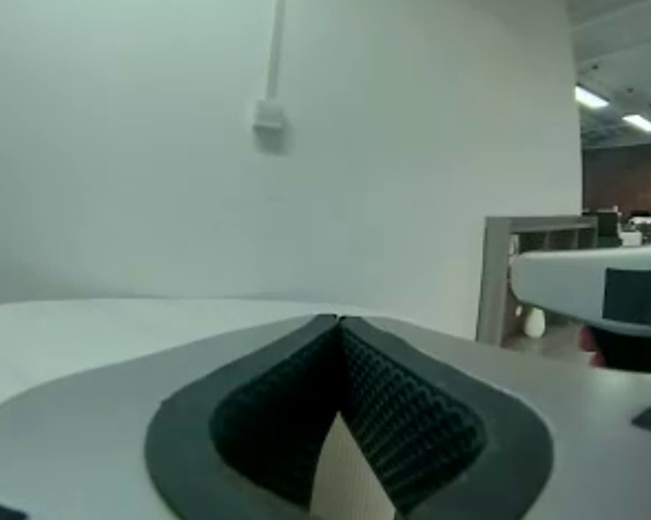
<question>Depth-wise, which is further back, pixel (492, 158) or the dressing table at (65, 344)?</question>
<answer>Pixel (492, 158)</answer>
<question>Which has the lower depth value, pixel (552, 16) or pixel (198, 251)?</question>
<answer>Pixel (198, 251)</answer>
<question>Which is farther out, pixel (253, 82) or pixel (284, 297)?</question>
<answer>Pixel (284, 297)</answer>
<question>What's the depth of pixel (468, 328) in this frame in m?</question>
<answer>1.52 m</answer>
